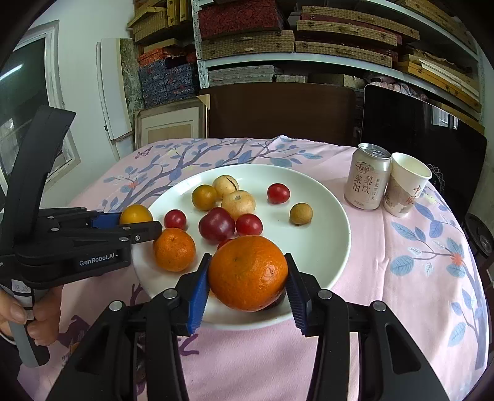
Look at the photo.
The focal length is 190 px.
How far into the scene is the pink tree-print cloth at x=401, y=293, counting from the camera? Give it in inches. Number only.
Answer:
5.6
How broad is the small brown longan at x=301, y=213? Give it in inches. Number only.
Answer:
1.2
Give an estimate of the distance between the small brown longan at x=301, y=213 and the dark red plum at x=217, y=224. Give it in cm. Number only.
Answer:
10.0
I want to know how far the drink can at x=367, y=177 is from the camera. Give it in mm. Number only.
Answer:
221
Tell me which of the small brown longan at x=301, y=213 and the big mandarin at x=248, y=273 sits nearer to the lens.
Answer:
big mandarin
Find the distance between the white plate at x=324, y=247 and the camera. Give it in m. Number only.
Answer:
0.194
